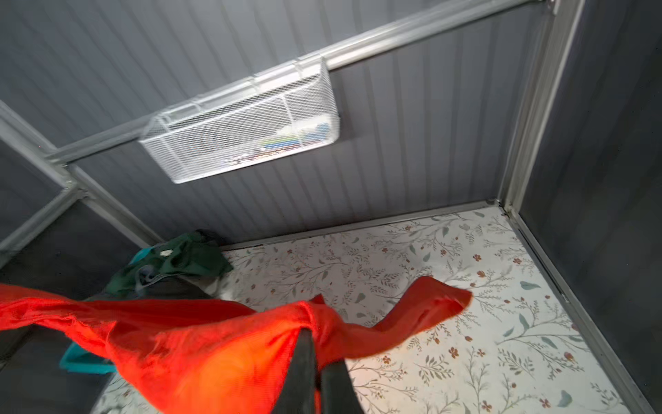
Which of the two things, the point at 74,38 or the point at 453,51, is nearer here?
the point at 453,51

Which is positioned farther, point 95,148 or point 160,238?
point 160,238

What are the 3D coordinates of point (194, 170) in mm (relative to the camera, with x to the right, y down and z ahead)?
(-271, -64, 507)

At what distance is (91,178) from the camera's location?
28.48 inches

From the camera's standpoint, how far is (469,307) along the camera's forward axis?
48.5 centimetres

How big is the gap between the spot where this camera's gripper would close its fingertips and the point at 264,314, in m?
0.039

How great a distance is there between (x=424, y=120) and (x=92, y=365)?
1018 mm

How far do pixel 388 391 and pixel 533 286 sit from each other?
35.3cm

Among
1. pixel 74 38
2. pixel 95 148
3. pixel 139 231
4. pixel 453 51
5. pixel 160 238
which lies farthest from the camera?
pixel 160 238

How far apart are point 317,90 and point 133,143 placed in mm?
553

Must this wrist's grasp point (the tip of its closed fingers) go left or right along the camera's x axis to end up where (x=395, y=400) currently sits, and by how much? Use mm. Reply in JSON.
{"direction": "right", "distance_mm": 143}

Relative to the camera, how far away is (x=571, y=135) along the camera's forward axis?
0.416m

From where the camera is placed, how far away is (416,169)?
61.3 centimetres

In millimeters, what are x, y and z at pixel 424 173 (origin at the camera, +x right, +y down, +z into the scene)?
(284, -71, 622)

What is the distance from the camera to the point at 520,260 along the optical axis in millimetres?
513

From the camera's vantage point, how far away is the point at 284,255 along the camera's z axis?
75.0 cm

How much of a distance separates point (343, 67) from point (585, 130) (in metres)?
0.426

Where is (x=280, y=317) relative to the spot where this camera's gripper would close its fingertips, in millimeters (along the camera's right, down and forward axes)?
(-17, 1, 15)

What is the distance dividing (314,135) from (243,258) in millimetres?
533

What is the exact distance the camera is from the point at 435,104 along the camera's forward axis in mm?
500

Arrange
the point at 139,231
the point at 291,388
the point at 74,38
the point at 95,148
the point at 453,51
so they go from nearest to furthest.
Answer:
the point at 291,388, the point at 453,51, the point at 74,38, the point at 95,148, the point at 139,231

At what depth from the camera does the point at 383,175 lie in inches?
25.10

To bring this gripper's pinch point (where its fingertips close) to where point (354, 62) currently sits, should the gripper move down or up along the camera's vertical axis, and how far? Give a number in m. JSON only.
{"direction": "up", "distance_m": 0.308}

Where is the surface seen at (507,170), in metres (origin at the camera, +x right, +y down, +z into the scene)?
(0.479, -0.074, 0.589)

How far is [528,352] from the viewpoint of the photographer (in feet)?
1.351

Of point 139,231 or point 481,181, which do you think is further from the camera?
point 139,231

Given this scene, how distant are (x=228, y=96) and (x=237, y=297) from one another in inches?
20.65
